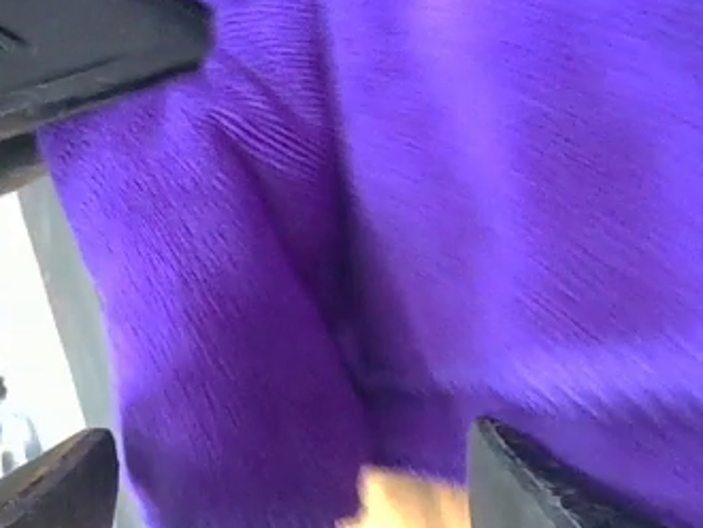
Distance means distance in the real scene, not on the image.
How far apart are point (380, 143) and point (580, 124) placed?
0.04m

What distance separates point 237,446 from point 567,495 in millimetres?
53

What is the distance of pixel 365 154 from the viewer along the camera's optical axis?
13.6cm

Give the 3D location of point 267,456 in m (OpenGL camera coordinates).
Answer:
(-0.014, -0.031, -0.133)

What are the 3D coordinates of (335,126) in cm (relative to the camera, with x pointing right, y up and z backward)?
(-0.3, 2.2, -14.0)

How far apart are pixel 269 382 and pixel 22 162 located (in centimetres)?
6.8

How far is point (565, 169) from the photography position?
0.355ft

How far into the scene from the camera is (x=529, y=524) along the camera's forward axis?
0.11 meters

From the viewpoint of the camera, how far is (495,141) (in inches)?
4.57

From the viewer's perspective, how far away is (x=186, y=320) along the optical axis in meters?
0.13

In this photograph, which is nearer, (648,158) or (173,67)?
(648,158)

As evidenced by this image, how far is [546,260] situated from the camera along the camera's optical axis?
112 mm

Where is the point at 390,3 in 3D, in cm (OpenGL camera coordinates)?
(0.6, 3.8, -12.6)

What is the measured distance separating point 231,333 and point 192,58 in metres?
0.05

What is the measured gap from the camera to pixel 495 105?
0.12m

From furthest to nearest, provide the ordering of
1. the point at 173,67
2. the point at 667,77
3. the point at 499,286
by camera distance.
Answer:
1. the point at 173,67
2. the point at 499,286
3. the point at 667,77

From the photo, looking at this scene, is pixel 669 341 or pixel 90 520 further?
pixel 90 520

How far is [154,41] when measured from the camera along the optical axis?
142mm

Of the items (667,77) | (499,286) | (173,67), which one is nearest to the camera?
(667,77)

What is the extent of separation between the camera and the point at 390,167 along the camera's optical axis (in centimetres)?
13.3

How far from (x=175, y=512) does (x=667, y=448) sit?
7.5 centimetres
